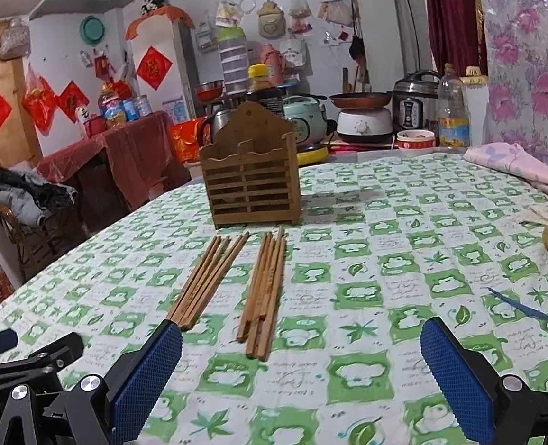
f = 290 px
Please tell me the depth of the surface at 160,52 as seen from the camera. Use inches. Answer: ~88.5 inches.
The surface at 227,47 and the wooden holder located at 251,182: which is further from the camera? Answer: The surface at 227,47.
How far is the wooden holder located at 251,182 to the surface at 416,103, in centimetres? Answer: ~82.7 centimetres.
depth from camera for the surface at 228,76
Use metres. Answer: ~2.236 metres.
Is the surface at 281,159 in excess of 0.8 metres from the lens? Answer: No.
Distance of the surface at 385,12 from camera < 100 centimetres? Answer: No.
